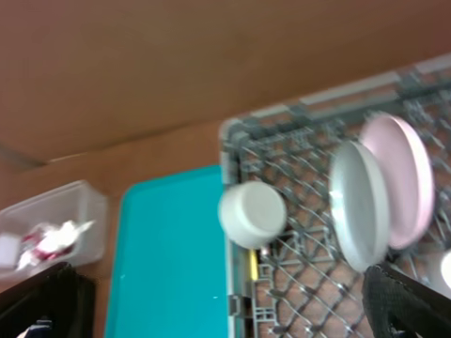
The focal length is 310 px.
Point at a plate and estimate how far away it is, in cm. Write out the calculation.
Location: (390, 139)
Edges: (384, 113), (419, 237)
Size in pixels = √((419 − 384)² + (237 − 113)²) = 129 px
Physical size ≈ 16.5 cm
Distance from the camera = focal length × physical size / size in pixels = 310 × 16.5 / 129 = 39.7 cm
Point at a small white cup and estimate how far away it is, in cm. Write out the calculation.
Location: (253, 212)
Edges: (223, 228), (282, 199)
Size in pixels = √((282 − 223)² + (228 − 199)²) = 66 px
Physical size ≈ 11.4 cm
Distance from the camera = focal length × physical size / size in pixels = 310 × 11.4 / 66 = 53.5 cm
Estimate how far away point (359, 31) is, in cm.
54.4
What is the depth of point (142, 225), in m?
0.721
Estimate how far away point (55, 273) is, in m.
0.083
